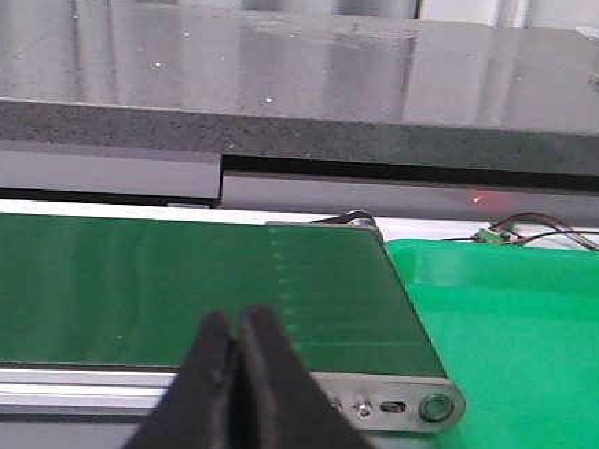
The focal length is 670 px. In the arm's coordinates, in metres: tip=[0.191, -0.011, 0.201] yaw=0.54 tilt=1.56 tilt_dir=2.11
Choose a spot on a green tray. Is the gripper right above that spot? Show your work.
Green tray: at (554, 341)
Going straight down, the gripper lands: below the image
Error right in the image ≈ 0.227 m
Error up in the image ≈ 0.300 m
Image right, in the arm's axes = (cos(yaw), sin(yaw)) = (cos(0.54), sin(0.54)) = (0.858, 0.514)
Image up, in the arm's axes = (-sin(yaw), cos(yaw)) = (-0.514, 0.858)
Move = error right · image right + error up · image up = 0.227 · (0.858, 0.514) + 0.300 · (-0.514, 0.858) = (0.041, 0.374) m
Goal = tip + move = (0.191, -0.011) + (0.041, 0.374) = (0.232, 0.363) m
Length of the move = √(0.041² + 0.374²) = 0.376 m
Lined up (within 0.02 m)? 0.376 ≥ 0.02, so no
